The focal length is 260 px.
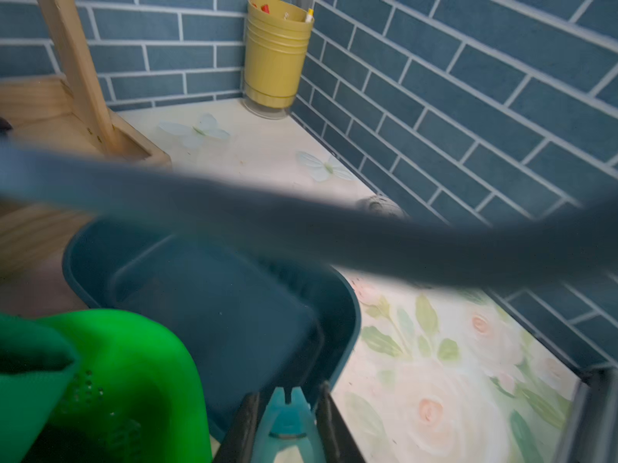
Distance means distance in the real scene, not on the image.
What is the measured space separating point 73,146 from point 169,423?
1.246ft

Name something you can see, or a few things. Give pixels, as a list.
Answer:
- teal clothespin (286, 424)

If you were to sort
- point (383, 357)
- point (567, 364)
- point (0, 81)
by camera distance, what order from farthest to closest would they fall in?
point (567, 364), point (0, 81), point (383, 357)

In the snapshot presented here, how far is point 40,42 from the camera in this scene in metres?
0.34

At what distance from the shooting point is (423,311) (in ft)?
1.14

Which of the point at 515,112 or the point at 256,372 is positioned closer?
the point at 256,372

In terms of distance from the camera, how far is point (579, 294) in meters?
0.38

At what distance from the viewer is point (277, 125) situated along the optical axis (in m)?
0.53

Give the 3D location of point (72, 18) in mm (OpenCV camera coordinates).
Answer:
(-235, -198, 251)

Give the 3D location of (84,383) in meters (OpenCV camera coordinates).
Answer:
(-0.139, 0.088, 0.143)

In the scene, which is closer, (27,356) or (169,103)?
(27,356)

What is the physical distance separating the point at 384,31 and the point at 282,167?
0.875 feet

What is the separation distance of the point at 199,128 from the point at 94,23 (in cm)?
18.3

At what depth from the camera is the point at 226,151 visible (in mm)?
435

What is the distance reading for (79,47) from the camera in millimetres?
266

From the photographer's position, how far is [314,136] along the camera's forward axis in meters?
0.63

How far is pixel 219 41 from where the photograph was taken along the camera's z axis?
0.49m

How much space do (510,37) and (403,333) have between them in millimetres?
367
